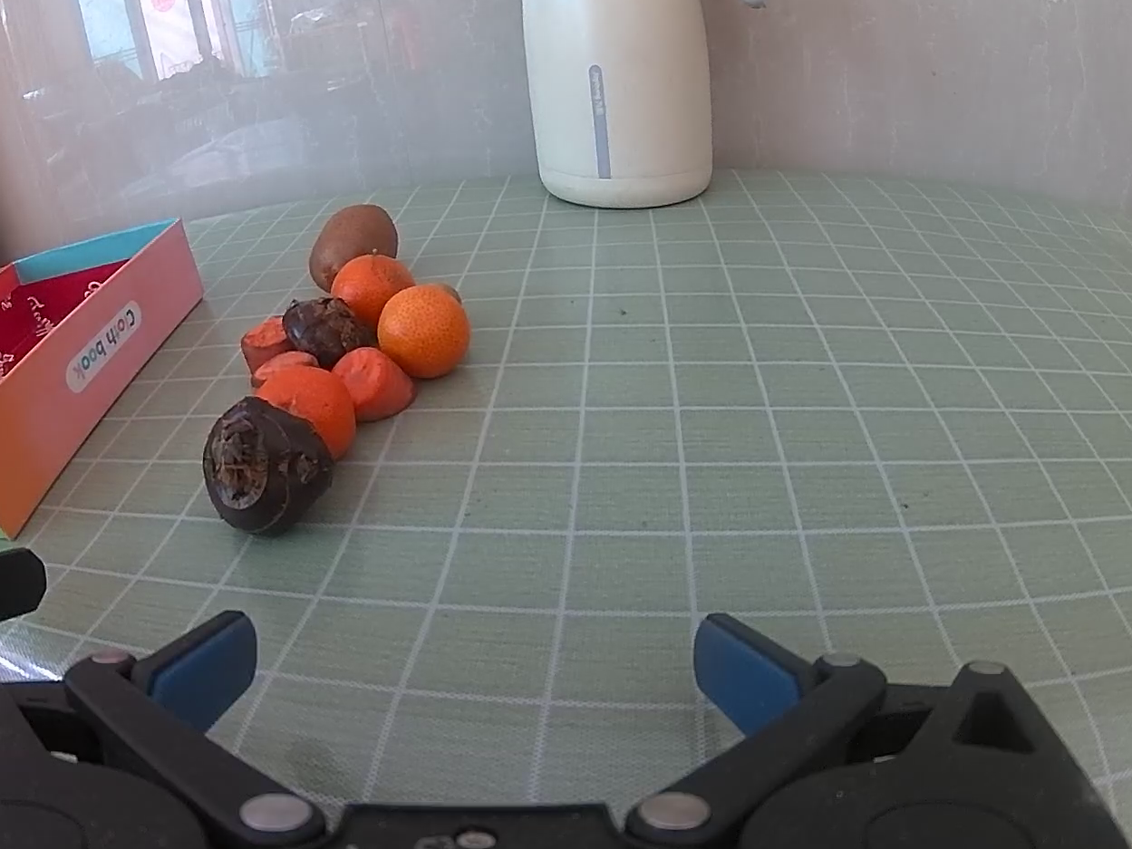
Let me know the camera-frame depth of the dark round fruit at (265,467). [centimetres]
Around 20.2 cm
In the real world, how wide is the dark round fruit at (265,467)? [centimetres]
Around 4.1 cm
